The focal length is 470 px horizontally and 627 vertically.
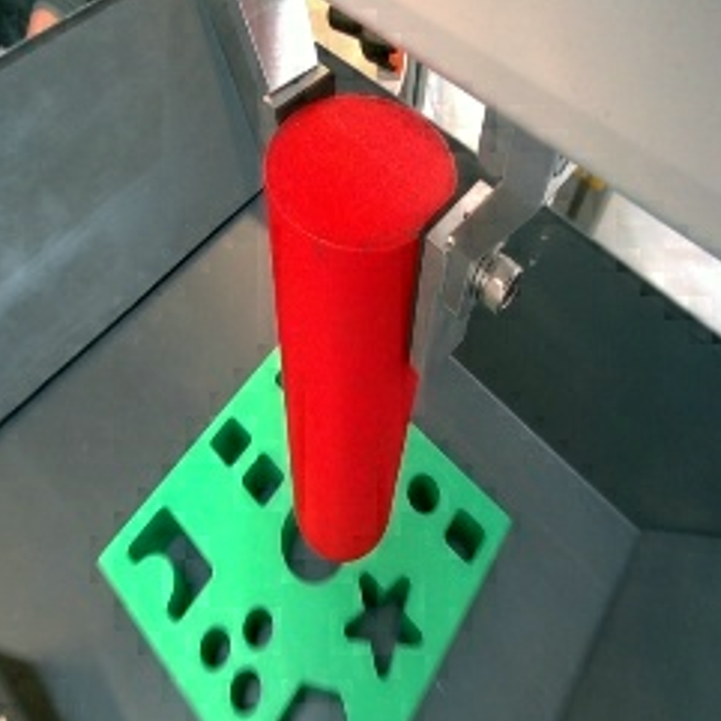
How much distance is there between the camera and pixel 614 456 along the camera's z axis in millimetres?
412

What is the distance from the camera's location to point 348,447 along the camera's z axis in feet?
0.520

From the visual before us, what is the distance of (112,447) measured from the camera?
43.7cm

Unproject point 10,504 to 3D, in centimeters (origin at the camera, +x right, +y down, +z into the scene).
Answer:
(-31.9, 9.8, 40.9)

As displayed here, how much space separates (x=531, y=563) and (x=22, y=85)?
587 mm

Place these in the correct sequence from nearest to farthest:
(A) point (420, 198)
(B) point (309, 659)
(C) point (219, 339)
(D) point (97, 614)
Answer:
(A) point (420, 198), (B) point (309, 659), (D) point (97, 614), (C) point (219, 339)

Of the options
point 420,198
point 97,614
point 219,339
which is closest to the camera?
point 420,198

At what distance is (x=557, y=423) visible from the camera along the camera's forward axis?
0.438m

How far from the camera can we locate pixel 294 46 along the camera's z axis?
129 millimetres

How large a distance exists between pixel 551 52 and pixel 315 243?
55 millimetres

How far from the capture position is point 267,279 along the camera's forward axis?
0.525m

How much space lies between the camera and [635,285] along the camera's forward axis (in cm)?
35.6

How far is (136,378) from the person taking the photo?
1.535ft

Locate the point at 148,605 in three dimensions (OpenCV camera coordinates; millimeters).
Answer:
(-156, 135, 334)

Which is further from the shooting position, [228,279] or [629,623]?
[228,279]

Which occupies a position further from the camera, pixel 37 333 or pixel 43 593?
pixel 37 333

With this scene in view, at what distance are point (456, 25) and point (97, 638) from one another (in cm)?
42.8

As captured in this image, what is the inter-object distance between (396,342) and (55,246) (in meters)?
0.467

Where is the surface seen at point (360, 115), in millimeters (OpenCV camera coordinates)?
(0, -50, 127)

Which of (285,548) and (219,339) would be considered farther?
(219,339)

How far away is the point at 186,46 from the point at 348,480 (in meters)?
0.508

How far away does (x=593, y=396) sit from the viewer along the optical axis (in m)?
0.406

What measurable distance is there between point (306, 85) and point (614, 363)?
342 mm
